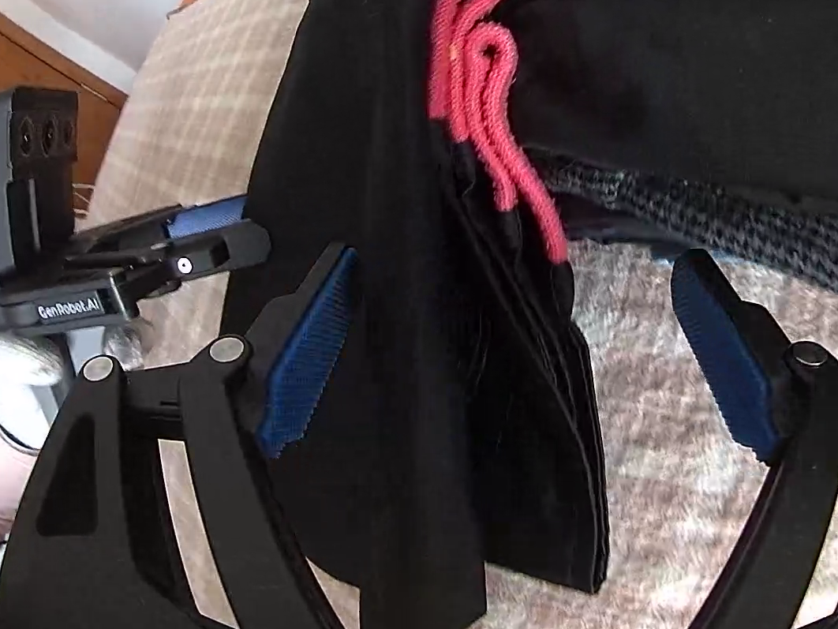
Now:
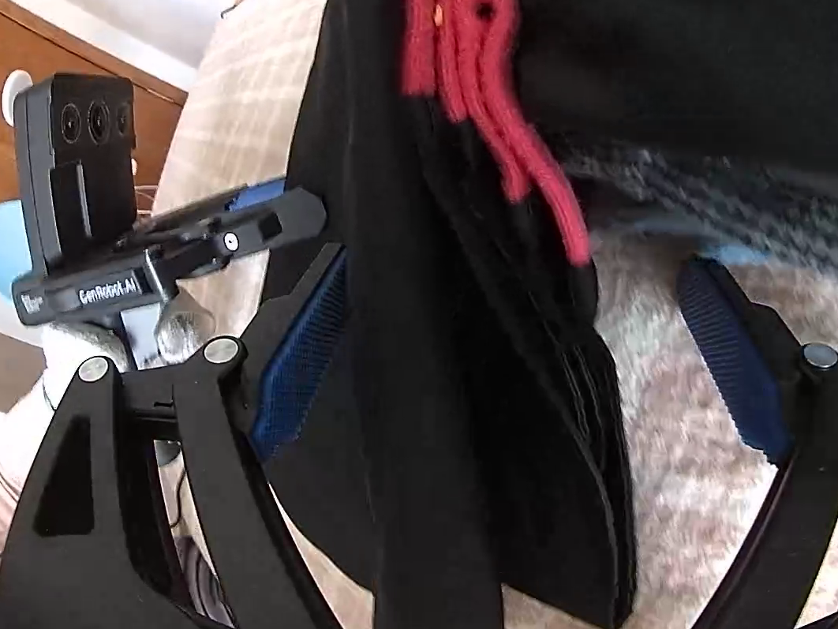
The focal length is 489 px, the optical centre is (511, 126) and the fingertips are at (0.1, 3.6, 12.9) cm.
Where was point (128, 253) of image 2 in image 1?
[88, 273]
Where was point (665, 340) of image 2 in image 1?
[618, 333]
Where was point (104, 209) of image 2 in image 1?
[51, 221]
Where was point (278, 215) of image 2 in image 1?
[227, 243]
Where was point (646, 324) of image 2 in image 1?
[602, 320]
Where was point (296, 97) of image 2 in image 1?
[255, 107]
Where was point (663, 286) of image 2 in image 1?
[616, 286]
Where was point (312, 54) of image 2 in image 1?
[279, 67]
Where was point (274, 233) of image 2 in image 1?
[224, 259]
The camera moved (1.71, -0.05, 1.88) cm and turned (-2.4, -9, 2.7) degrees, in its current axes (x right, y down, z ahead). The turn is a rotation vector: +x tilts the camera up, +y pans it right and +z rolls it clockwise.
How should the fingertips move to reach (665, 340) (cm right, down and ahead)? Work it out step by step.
In image 1: (618, 333)
Lens distortion: too large to triangulate
Depth: about 11.3 cm
Right of the camera: about 4.0 cm
Down from the camera: about 5.5 cm
From the fingertips = (right, down, depth) - fingertips = (4.0, 5.5, 11.3) - (0.1, 3.6, 12.9) = (3.9, 1.9, -1.6) cm
Would closing now pinch that exact spot? maybe
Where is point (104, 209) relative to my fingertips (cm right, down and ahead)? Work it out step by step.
In image 1: (51, 221)
Lens distortion: too large to triangulate
Depth: about 16.7 cm
Right of the camera: about -19.1 cm
Down from the camera: about 3.9 cm
From the fingertips = (right, down, depth) - fingertips = (-19.1, 3.9, 16.7) - (0.1, 3.6, 12.9) = (-19.2, 0.3, 3.8) cm
Would closing now pinch that exact spot? no
